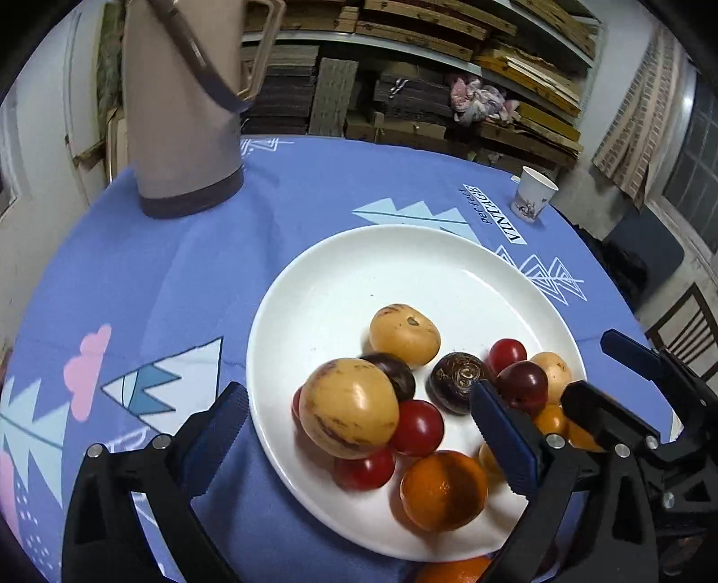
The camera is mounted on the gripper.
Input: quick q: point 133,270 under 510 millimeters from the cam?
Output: Yes
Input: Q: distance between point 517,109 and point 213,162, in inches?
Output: 56 inches
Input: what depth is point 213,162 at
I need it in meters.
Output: 0.26 meters
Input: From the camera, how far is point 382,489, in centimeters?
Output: 13 centimeters
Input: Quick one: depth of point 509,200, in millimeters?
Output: 449 millimeters
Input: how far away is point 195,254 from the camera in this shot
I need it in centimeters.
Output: 23 centimeters
